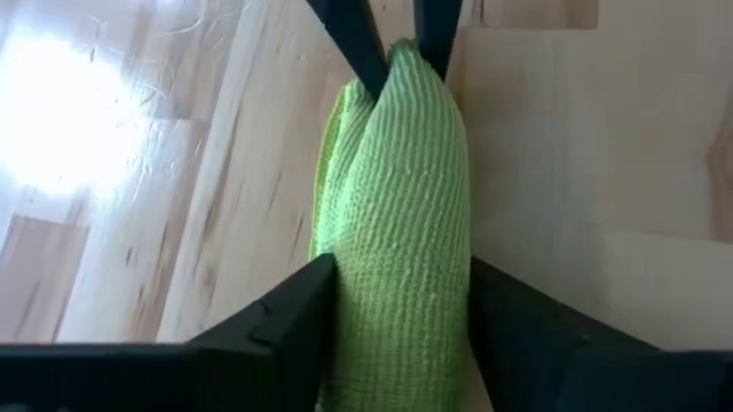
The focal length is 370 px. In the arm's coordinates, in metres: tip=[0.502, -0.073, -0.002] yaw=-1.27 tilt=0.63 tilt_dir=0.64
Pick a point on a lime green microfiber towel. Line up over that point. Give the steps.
Lime green microfiber towel: at (401, 195)
Going straight down, the gripper lands at: (403, 274)
Offset right in the image ≈ 0.003 m
Offset up in the image ≈ 0.018 m
Image right, in the arm's axes = (cos(yaw), sin(yaw)) = (cos(-1.27), sin(-1.27)) = (0.296, -0.955)
Image up, in the arm's axes = (-sin(yaw), cos(yaw)) = (0.955, 0.296)
Move = offset right × image right + offset up × image up = 0.003 × (0.296, -0.955) + 0.018 × (0.955, 0.296) = (0.018, 0.002) m
New position = tip + move = (0.502, -0.073) + (0.018, 0.002) = (0.520, -0.071) m
Distance to move = √(0.018² + 0.002²) = 0.018 m
Already lined up (within 0.02 m)? 0.018 < 0.02, so yes
